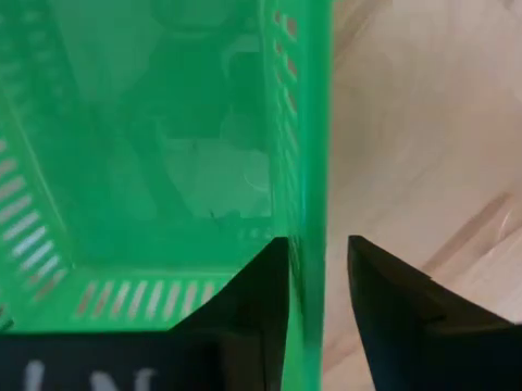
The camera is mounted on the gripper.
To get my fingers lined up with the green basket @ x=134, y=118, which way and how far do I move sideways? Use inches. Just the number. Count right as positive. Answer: -2.5
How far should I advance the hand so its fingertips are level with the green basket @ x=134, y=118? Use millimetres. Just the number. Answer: 29
